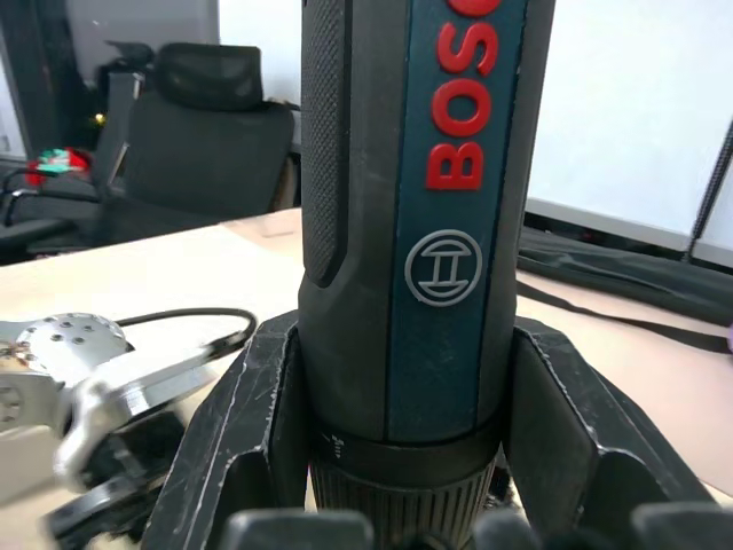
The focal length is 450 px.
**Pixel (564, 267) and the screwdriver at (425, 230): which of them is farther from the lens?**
pixel (564, 267)

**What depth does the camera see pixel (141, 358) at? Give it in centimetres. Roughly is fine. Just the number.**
20

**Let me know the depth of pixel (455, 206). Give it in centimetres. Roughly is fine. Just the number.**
6

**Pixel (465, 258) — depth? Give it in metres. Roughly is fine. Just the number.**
0.06

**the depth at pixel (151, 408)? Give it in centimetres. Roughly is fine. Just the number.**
19

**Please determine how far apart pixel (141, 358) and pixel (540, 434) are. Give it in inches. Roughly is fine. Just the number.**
7

